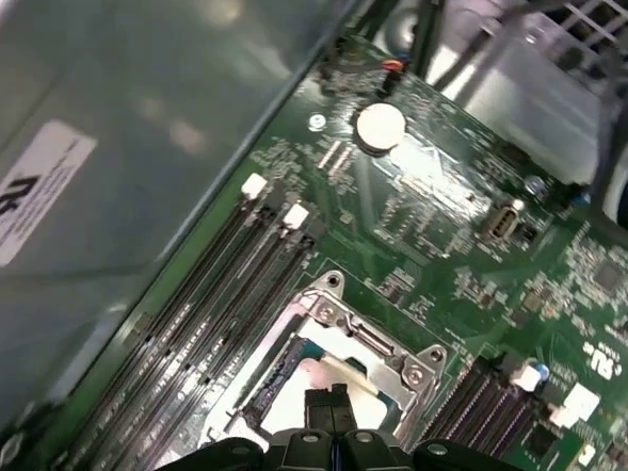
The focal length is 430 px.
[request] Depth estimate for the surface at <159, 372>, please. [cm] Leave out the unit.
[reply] 17.8
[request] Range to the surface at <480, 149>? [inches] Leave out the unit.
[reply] 7.5
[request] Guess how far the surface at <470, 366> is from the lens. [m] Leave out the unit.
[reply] 0.187
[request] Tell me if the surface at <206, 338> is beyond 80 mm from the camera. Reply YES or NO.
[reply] YES
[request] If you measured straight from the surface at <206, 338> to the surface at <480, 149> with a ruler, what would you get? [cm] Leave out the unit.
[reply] 14.6
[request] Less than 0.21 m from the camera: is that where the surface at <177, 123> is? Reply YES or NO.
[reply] YES
